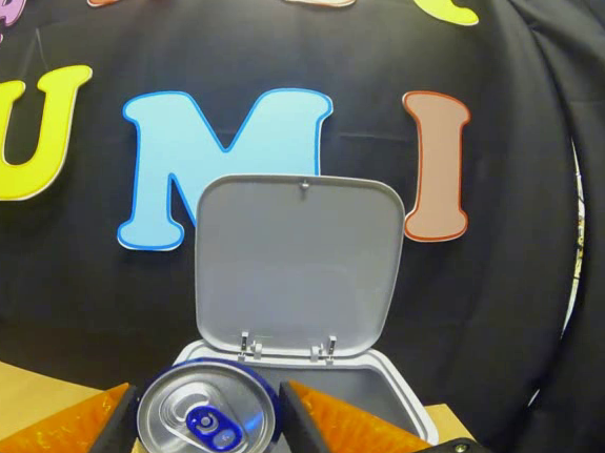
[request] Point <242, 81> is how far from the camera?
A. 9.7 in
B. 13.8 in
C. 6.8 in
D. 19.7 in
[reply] D
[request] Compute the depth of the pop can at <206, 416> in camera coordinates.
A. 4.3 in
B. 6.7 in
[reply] A
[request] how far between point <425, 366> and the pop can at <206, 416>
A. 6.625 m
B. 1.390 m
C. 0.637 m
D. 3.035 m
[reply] C
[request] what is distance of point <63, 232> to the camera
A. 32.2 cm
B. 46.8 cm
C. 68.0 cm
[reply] B
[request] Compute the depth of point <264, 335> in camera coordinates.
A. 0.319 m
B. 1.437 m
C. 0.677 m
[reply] A
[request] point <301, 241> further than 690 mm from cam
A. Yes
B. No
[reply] B
